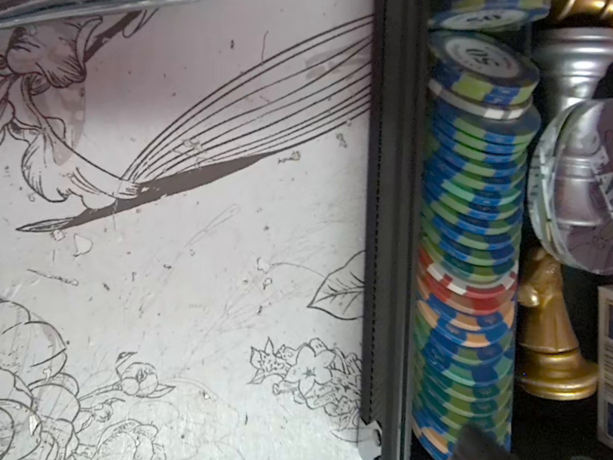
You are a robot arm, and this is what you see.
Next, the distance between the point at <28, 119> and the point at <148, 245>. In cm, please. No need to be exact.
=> That's roughly 6 centimeters.
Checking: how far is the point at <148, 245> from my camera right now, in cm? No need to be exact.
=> 19 centimeters, roughly.
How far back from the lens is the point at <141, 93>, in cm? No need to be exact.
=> It's roughly 18 centimeters from the lens.
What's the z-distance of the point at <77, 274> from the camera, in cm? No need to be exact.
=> Approximately 18 centimeters.
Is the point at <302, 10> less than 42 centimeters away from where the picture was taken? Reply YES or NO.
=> YES
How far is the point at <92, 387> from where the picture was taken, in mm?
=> I'd say 189 millimeters.
